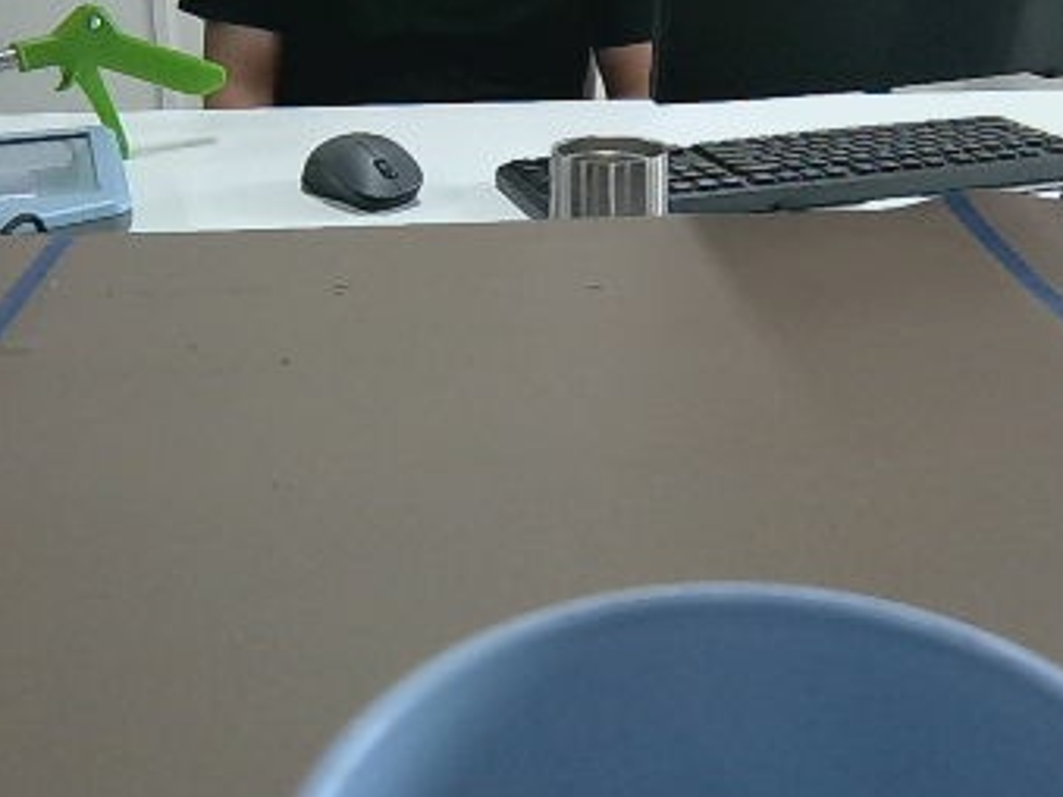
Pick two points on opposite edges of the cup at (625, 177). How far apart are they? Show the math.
True span ≈ 5.6 cm
Endpoints: (550, 177), (666, 177)
Span in pixels = 666 − 550 = 116 px
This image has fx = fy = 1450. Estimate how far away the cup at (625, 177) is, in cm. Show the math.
Depth = focal length × true span ÷ span in pixels = 1450 × 5.6 ÷ 116 = 70.0 cm
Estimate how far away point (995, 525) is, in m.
0.40
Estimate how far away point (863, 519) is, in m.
0.40
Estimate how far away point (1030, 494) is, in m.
0.41
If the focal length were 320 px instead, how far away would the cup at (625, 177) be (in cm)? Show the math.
Depth = focal length × true span ÷ span in pixels = 320 × 5.6 ÷ 116 = 15.4 cm
